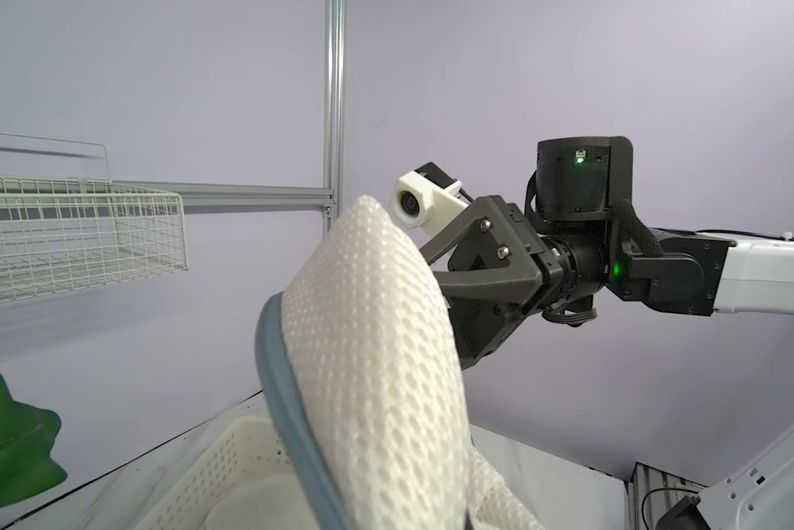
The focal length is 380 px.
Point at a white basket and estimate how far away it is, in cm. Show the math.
Position in the image: (3, 238)
Endpoints: (45, 179), (45, 294)
Size in pixels = 294 − 179 = 115 px
Physical size ≈ 12.9 cm
Distance from the camera = focal length × physical size / size in pixels = 380 × 12.9 / 115 = 42.6 cm
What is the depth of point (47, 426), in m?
0.225
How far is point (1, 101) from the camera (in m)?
0.393
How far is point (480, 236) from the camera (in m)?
0.242
